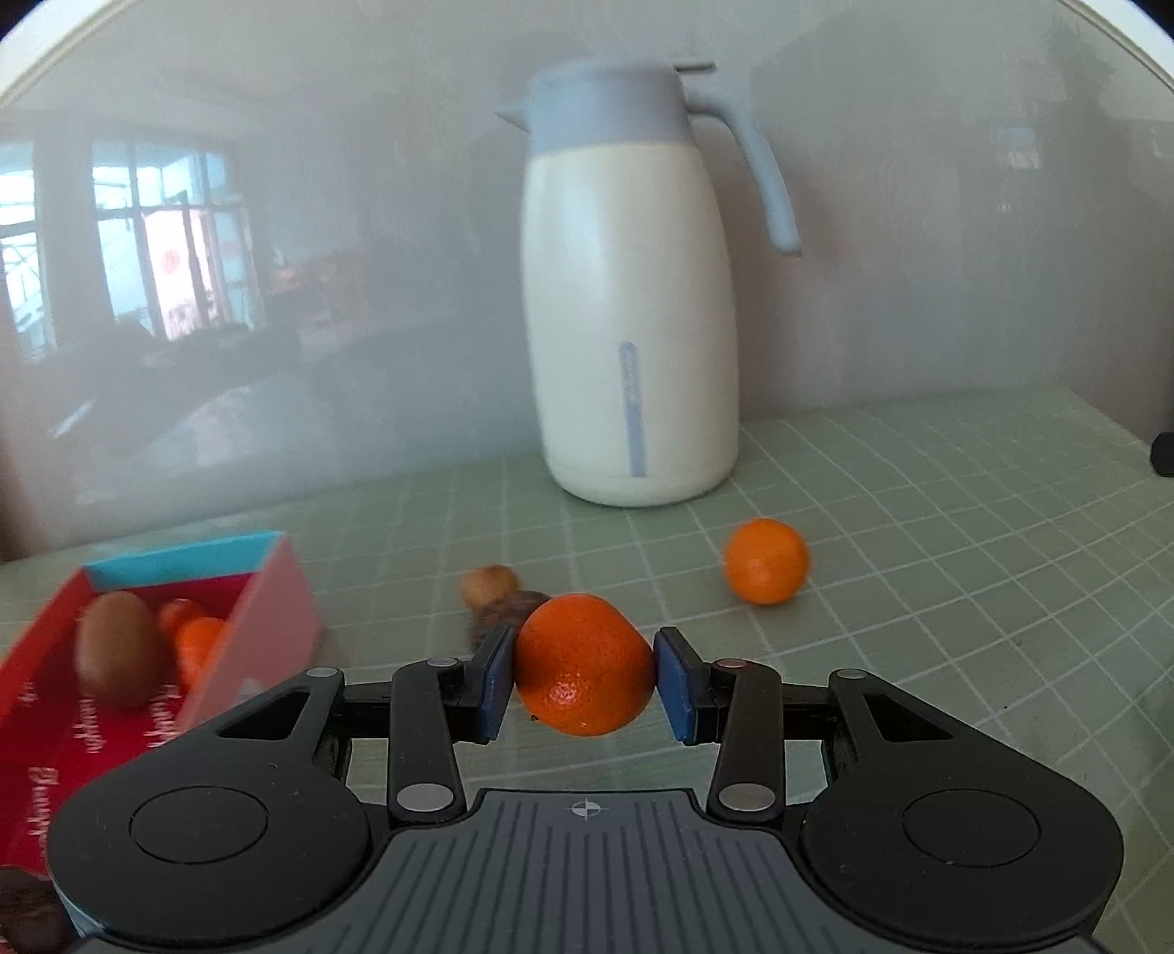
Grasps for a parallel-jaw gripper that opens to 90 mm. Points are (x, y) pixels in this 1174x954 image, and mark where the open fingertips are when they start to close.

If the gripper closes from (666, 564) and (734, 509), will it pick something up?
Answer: No

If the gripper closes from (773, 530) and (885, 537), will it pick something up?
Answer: No

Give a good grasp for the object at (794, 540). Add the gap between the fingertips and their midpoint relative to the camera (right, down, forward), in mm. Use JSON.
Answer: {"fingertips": [[701, 576], [831, 586]], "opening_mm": 61, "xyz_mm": [82, 34, 240]}

